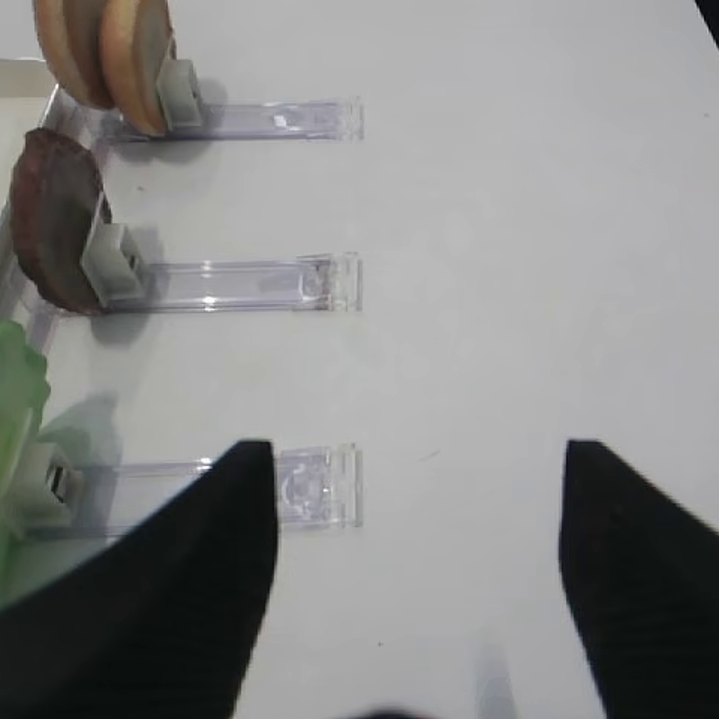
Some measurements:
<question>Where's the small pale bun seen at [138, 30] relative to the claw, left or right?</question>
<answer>left</answer>
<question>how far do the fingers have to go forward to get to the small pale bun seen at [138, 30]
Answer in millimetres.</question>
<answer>352</answer>
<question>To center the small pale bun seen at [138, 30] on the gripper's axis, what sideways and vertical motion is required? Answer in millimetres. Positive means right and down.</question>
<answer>[-158, -75]</answer>
